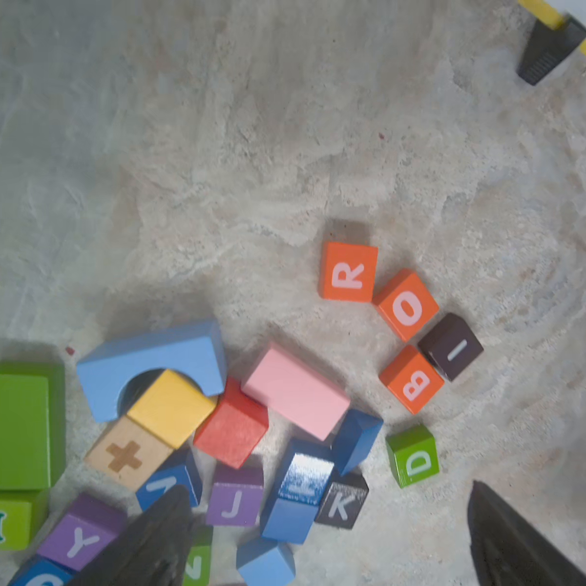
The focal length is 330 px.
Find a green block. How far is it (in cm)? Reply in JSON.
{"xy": [21, 389], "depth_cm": 15.4}
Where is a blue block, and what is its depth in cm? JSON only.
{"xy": [184, 348], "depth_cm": 15.3}
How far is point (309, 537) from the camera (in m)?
0.229
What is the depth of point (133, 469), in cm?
16.0
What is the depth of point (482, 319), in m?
0.221
